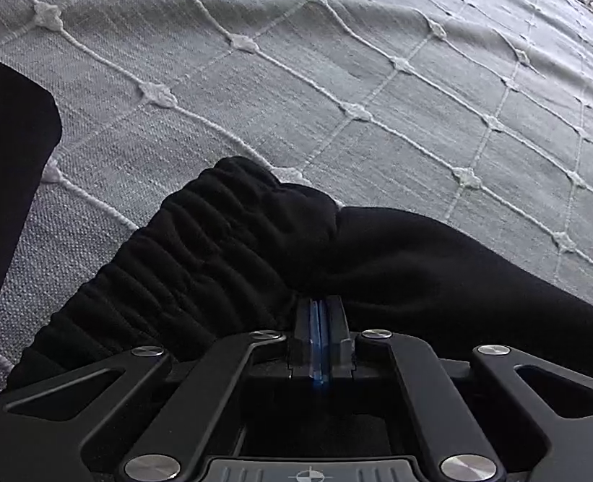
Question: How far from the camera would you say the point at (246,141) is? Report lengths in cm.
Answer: ~23.2 cm

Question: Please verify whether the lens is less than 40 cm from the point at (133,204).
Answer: yes

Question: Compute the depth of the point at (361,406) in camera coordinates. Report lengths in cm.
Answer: ~10.1 cm

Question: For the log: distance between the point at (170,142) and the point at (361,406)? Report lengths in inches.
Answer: ~5.9 in

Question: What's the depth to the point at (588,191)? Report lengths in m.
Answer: ~0.323 m

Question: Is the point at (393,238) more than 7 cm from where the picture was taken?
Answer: yes

